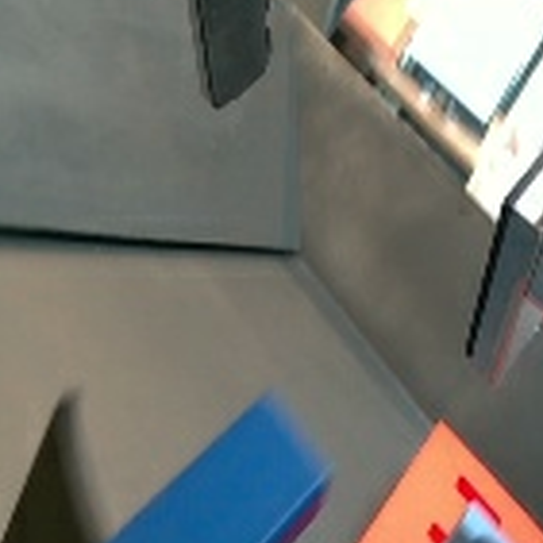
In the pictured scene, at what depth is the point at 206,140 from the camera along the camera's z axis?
532 mm

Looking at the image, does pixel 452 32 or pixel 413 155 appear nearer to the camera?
pixel 413 155

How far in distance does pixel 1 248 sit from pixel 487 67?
223.0cm

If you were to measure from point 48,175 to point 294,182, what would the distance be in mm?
295

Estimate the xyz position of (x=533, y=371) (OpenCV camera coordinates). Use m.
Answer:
(0.237, 0.068, 0.523)

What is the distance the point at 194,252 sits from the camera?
1.680ft

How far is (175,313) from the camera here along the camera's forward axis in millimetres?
431

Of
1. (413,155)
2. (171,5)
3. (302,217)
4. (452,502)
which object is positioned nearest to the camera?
(452,502)

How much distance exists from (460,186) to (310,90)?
0.187 m

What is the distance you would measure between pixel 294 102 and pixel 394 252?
170 millimetres

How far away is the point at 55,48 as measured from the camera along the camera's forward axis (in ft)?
1.369

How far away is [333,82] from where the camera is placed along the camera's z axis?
2.143ft

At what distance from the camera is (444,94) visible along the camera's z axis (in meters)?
2.371

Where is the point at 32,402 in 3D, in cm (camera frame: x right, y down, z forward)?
(-11.7, 4.9, 30.4)

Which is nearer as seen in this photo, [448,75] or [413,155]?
[413,155]

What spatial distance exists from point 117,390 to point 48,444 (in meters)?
0.139

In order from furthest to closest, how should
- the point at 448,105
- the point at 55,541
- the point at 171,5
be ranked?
1. the point at 448,105
2. the point at 171,5
3. the point at 55,541

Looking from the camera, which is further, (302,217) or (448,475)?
(302,217)

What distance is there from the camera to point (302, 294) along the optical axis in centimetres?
58.1

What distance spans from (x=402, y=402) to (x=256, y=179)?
0.697 feet

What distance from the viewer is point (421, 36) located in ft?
7.973

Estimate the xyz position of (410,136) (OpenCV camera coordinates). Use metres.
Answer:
(0.141, -0.103, 0.607)

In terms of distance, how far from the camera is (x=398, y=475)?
0.457 meters
